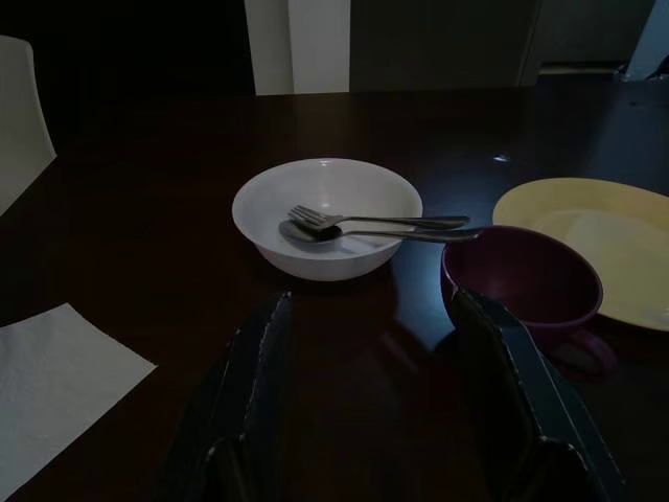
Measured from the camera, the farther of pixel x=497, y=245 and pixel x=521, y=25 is pixel x=521, y=25.
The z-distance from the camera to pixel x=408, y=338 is 11.2 inches.
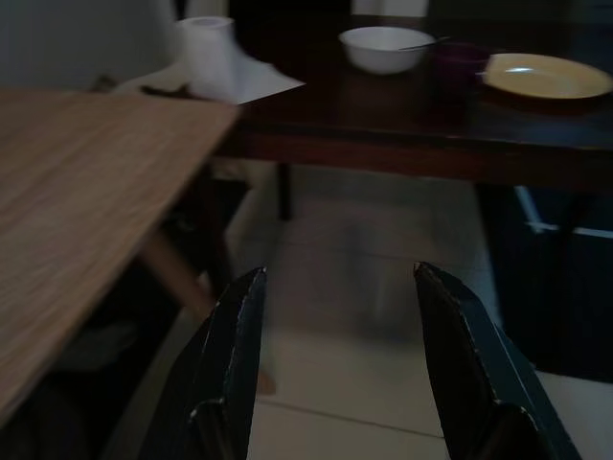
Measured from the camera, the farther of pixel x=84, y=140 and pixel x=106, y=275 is pixel x=84, y=140.
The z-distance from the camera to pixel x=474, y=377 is 2.8 inches.
